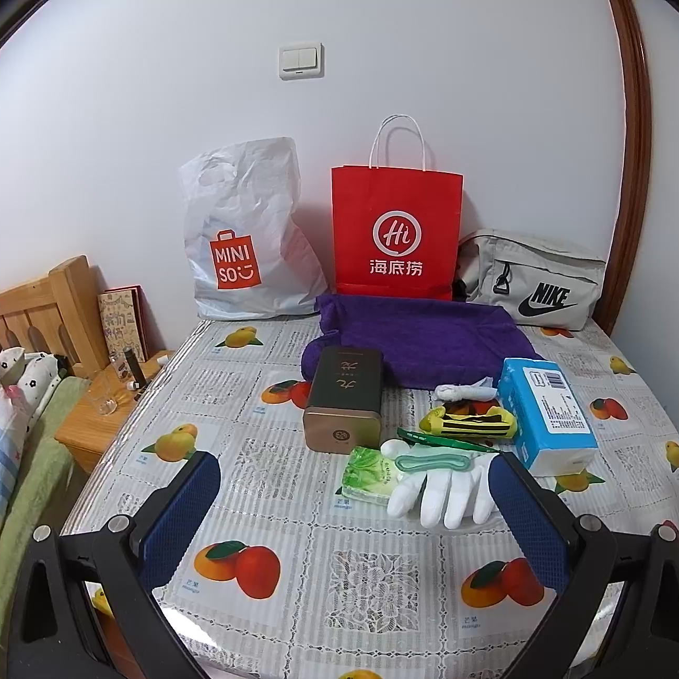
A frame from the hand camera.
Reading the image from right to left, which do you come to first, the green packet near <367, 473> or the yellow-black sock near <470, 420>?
The yellow-black sock.
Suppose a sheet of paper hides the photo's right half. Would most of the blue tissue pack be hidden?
Yes.
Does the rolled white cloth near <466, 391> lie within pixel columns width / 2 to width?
Yes.
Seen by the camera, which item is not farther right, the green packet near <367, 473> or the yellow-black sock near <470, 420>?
The green packet.
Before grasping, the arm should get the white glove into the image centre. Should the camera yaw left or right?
Right.
